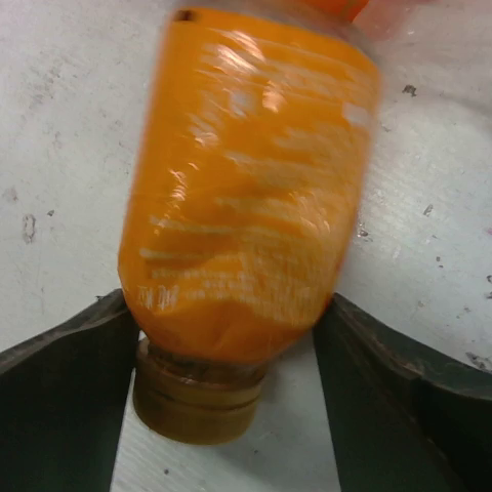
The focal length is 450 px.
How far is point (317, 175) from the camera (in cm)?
11.0
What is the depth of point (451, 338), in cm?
14.3
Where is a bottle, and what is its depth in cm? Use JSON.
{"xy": [242, 207], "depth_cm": 10.7}
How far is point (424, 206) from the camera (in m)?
0.15
